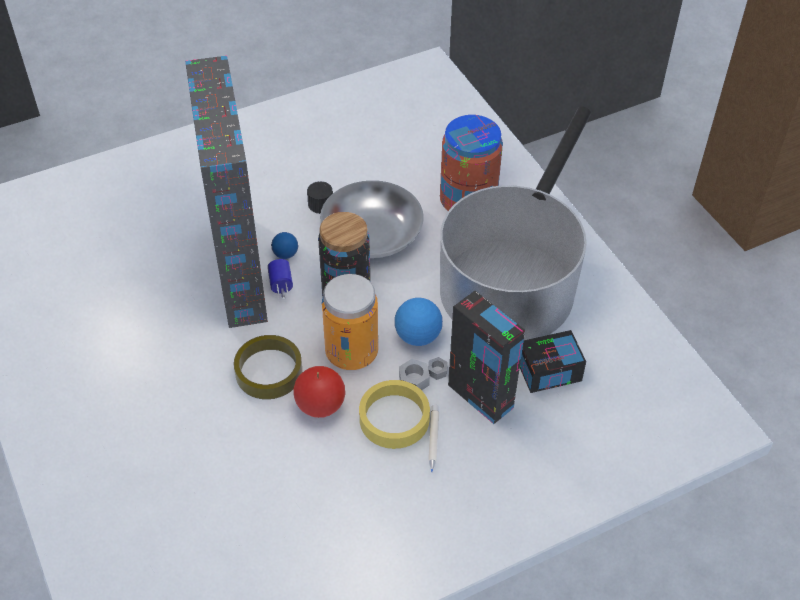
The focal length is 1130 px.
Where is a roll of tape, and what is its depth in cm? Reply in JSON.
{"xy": [390, 391], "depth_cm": 151.4}
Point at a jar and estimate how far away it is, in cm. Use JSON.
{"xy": [343, 247], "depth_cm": 149.7}
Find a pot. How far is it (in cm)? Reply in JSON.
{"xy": [517, 247], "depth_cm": 169.1}
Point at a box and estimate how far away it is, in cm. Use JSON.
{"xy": [485, 356], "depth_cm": 141.0}
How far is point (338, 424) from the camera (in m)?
1.49
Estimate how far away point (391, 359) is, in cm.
156.1
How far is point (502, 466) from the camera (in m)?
1.45
